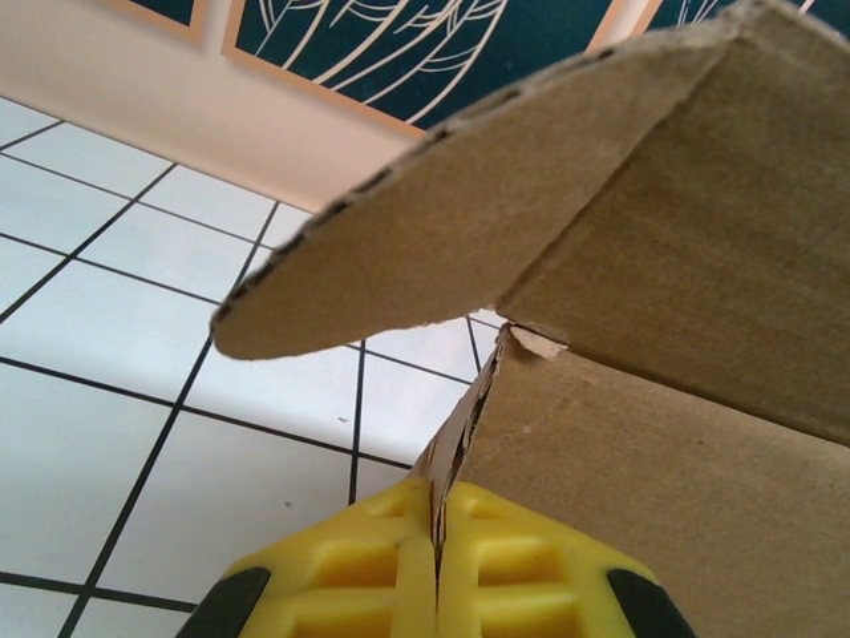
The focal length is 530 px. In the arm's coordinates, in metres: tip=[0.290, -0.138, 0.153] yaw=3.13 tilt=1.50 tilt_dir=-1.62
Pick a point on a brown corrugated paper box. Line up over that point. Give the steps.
Brown corrugated paper box: at (642, 202)
Where the gripper would land: (430, 513)
Error right in the image ≈ -0.005 m (as if seen from straight overhead; perspective puts the point's pixel right of the landing spot)
Error up in the image ≈ -0.008 m (as if seen from straight overhead; perspective puts the point's pixel above the landing spot)
Image right, in the arm's axes = (cos(yaw), sin(yaw)) = (cos(3.13), sin(3.13)) = (-1.000, 0.012)
Image up, in the arm's axes = (-sin(yaw), cos(yaw)) = (-0.012, -1.000)
Move = error right × image right + error up × image up = -0.005 × (-1.000, 0.012) + (-0.008) × (-0.012, -1.000) = (0.005, 0.008) m
Goal = tip + move = (0.290, -0.138) + (0.005, 0.008) = (0.295, -0.130) m
Length of the move = √(0.005² + 0.008²) = 0.009 m
Lined up before the move (within 0.02 m)? 0.009 < 0.02, so yes
